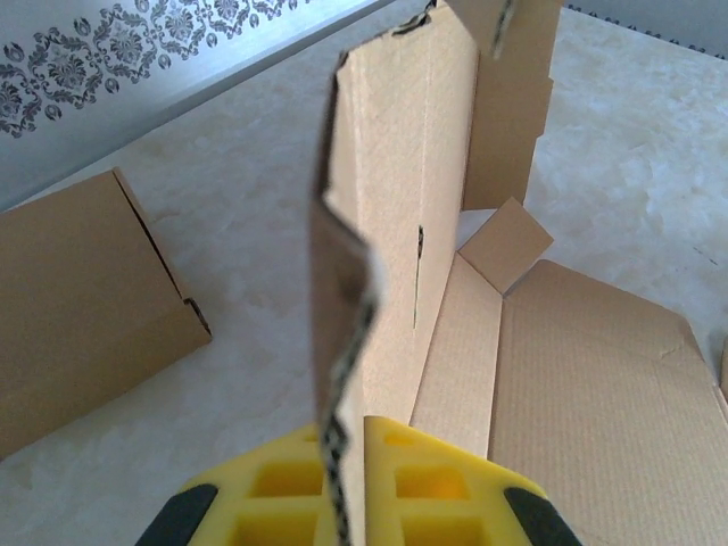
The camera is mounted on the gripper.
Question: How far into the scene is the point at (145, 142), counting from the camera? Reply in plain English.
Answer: Measured from the camera, the point at (145, 142) is 45.0 cm away.

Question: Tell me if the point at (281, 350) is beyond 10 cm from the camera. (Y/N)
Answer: Y

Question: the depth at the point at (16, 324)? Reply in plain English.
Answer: By my estimate, the point at (16, 324) is 27.0 cm from the camera.

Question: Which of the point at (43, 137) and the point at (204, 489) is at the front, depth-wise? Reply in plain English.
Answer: Comparing the point at (43, 137) with the point at (204, 489), the nearer to the camera is the point at (204, 489).

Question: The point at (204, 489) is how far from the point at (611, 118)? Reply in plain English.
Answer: The point at (204, 489) lies at a distance from the point at (611, 118) of about 53.1 cm.

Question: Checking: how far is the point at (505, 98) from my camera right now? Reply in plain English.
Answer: The camera sees the point at (505, 98) at a depth of 28.5 cm.

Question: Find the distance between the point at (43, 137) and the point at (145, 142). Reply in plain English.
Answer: The point at (43, 137) and the point at (145, 142) are 8.7 cm apart.

